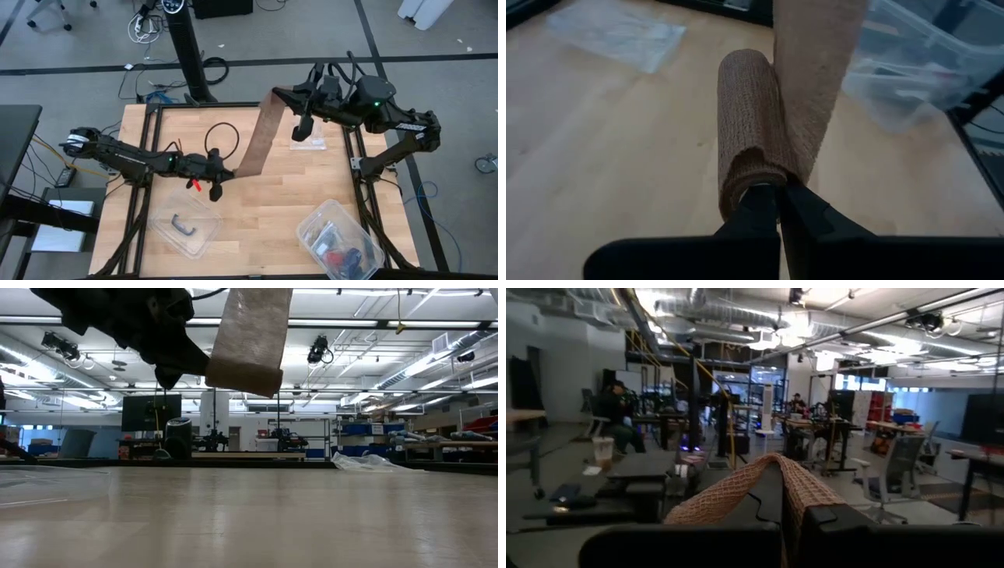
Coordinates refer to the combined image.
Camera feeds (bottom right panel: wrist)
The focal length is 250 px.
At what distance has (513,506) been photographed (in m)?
2.547

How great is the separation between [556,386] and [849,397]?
608.6cm

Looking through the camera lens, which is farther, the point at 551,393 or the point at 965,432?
the point at 551,393

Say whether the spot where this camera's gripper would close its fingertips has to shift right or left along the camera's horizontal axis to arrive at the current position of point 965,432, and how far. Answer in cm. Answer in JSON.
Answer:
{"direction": "right", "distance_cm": 189.6}

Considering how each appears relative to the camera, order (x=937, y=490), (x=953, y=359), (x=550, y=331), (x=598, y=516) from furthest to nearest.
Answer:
(x=550, y=331), (x=953, y=359), (x=937, y=490), (x=598, y=516)

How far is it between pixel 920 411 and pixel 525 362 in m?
7.894

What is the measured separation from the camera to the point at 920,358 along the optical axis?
495.7 centimetres

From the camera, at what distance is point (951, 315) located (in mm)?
3995

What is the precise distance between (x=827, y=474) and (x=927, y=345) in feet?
10.142

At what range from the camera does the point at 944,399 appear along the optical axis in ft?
15.221

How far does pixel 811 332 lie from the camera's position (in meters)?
4.836

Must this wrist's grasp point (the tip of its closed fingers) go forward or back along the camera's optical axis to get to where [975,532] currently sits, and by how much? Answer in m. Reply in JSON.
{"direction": "back", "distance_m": 0.074}

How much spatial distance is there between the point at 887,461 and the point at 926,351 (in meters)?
3.542

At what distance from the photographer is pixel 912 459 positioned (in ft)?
8.240

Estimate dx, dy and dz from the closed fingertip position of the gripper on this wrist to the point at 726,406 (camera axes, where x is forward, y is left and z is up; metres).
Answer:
(1.243, 0.180, 0.138)

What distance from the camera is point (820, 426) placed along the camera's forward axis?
465.6cm

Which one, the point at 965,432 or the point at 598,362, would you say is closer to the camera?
the point at 965,432

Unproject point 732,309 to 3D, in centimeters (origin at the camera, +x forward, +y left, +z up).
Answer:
(428.4, 43.4, 204.4)

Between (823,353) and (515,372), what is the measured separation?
239.87 inches

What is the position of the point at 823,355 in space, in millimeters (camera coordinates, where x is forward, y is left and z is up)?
(5550, -1452, 1627)

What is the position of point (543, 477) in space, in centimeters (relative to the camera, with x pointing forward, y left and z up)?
(313.9, 269.9, -61.3)

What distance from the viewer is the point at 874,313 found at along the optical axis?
427.2 cm

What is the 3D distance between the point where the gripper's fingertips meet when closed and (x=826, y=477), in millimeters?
4342

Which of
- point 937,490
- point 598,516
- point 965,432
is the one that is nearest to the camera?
point 598,516

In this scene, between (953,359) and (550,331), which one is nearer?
(953,359)

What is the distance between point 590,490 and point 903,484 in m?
2.648

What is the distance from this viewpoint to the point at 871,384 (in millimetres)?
5353
